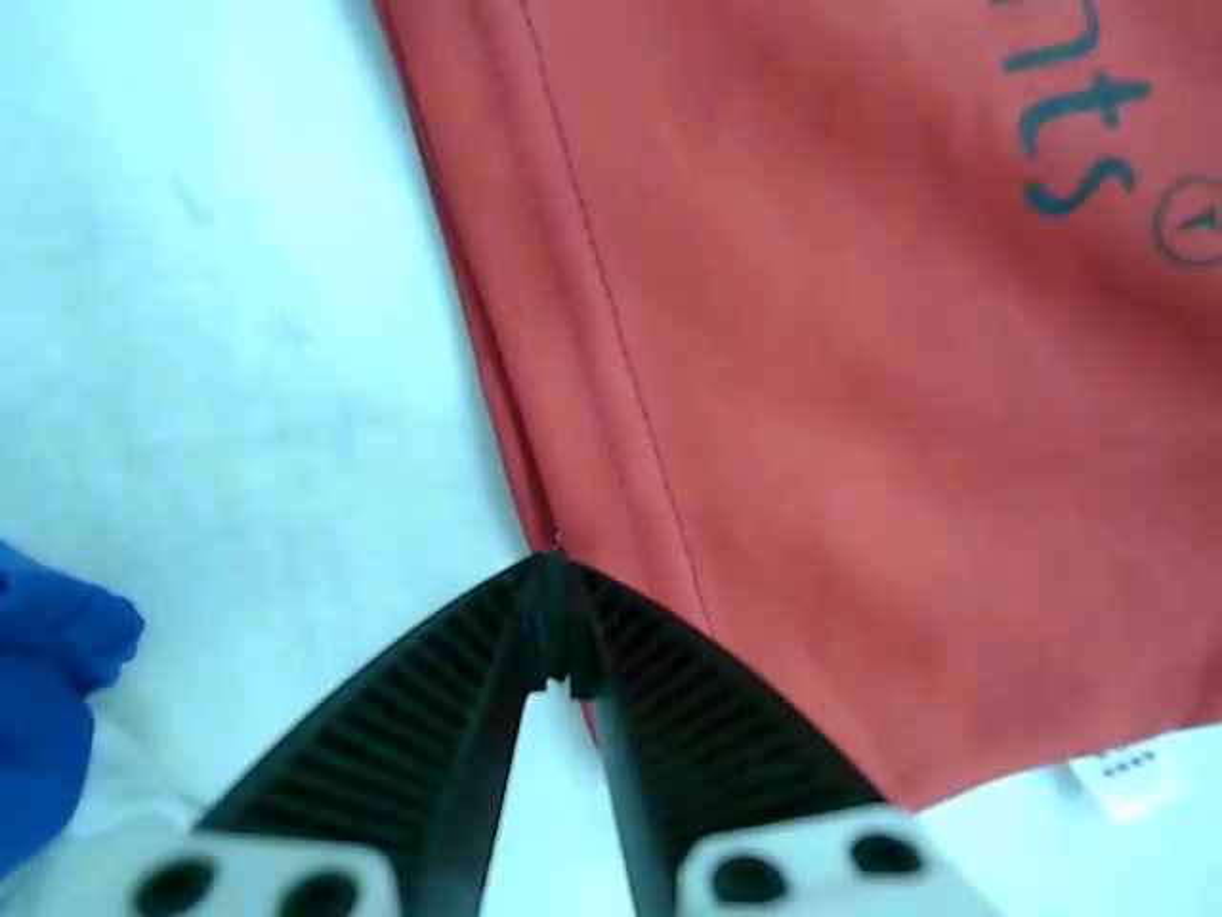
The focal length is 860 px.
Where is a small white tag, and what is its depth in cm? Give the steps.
Pixel: (1131, 782)
Endpoints: (1094, 796), (1168, 752)
Size in pixels = sqrt((1168 - 1094)**2 + (796 - 752)**2) = 86 px
Real size ~ 1.4 cm
Distance from the camera = focal length * real size / size in pixels = 860 * 1.4 / 86 = 14.0 cm
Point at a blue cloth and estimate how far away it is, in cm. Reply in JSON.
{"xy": [69, 635], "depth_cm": 12.8}
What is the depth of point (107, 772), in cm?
13.7
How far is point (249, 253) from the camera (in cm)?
13.8
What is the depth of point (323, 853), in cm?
7.5
